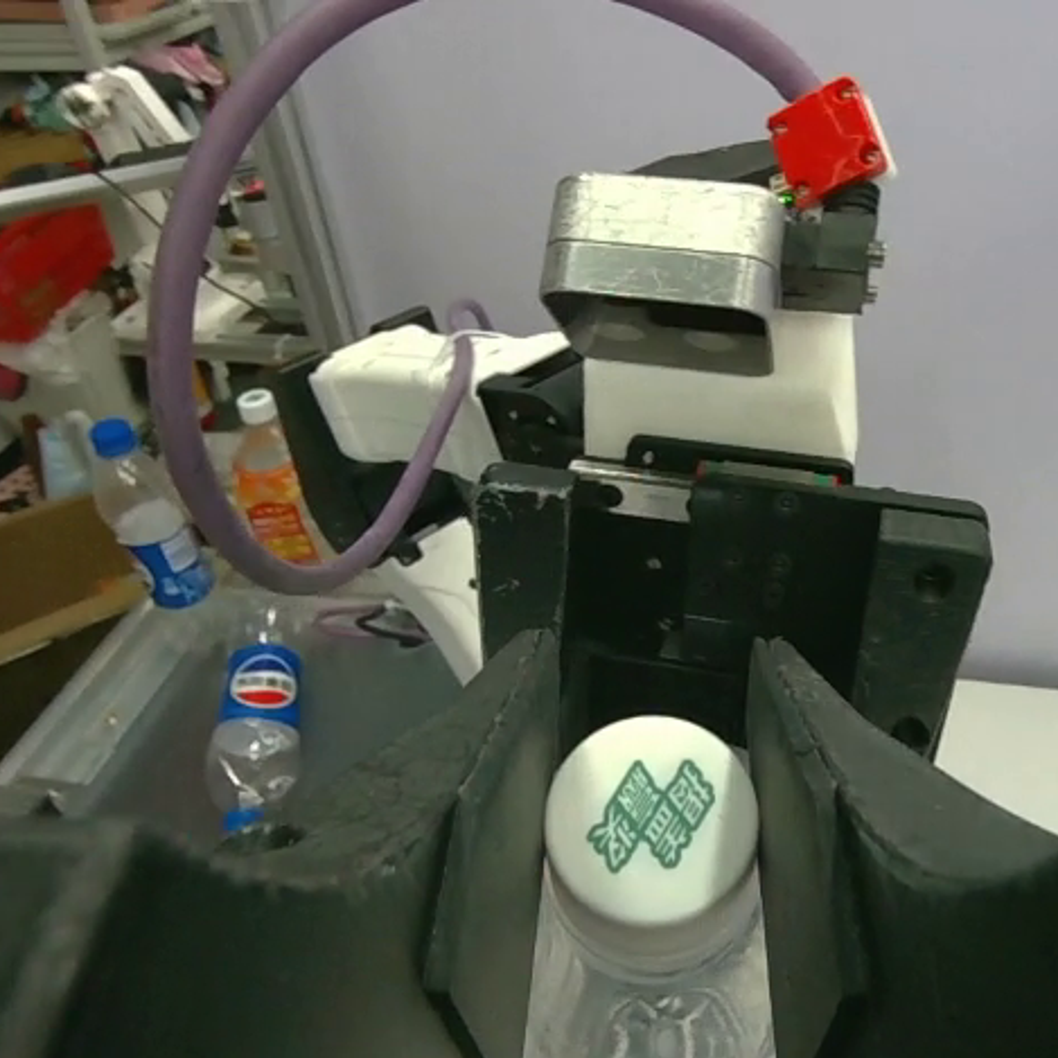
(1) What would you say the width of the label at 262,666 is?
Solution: 5.7cm
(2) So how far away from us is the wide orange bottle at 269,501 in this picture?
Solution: 89.1cm
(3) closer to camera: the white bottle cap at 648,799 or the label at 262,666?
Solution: the white bottle cap
